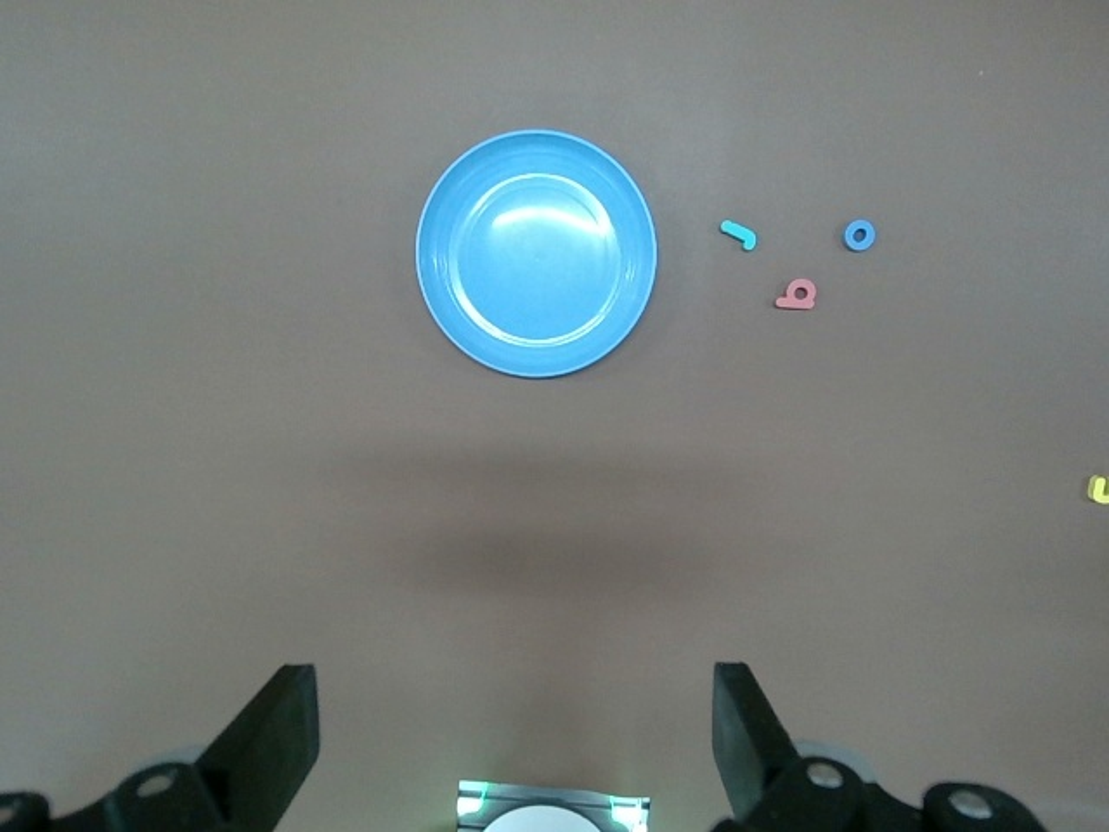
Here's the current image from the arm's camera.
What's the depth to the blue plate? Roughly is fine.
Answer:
It's 566 millimetres away.
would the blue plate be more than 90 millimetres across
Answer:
Yes
